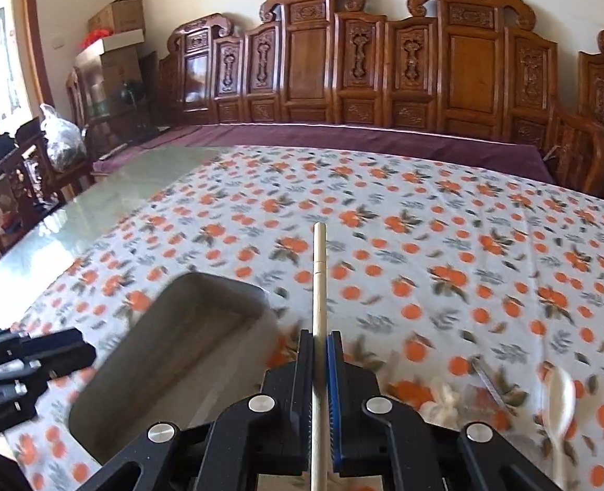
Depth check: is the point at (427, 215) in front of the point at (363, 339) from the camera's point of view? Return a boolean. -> false
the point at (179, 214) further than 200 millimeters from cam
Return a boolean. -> true
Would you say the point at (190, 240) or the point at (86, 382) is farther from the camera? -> point at (190, 240)
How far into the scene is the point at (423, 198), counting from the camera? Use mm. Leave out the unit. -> 506
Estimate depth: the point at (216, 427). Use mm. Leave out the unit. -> 68
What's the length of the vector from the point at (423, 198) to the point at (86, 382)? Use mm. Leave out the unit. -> 526
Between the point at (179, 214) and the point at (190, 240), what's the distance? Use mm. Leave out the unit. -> 106
